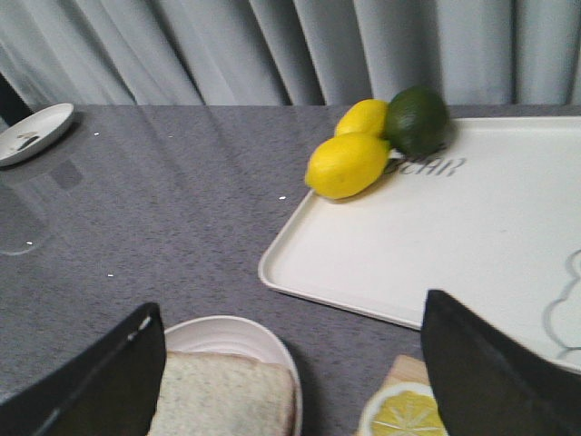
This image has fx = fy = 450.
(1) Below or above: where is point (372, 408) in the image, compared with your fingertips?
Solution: below
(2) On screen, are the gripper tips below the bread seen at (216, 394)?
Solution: no
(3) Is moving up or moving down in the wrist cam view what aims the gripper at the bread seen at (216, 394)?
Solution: down
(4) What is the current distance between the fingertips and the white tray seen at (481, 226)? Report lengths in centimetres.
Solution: 32.2
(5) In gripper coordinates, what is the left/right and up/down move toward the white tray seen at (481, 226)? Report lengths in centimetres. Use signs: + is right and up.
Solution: 16.4, -8.2
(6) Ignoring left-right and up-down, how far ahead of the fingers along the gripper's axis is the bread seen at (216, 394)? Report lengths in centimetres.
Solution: 14.4
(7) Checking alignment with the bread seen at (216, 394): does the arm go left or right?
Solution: left
